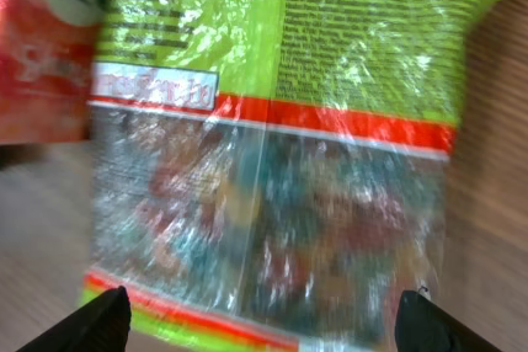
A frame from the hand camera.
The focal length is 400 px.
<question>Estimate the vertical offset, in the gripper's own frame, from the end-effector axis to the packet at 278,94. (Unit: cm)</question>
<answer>up by 3.8</answer>
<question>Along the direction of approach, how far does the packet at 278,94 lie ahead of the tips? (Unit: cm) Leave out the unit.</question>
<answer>5.4</answer>
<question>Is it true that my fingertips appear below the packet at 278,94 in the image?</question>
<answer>yes</answer>
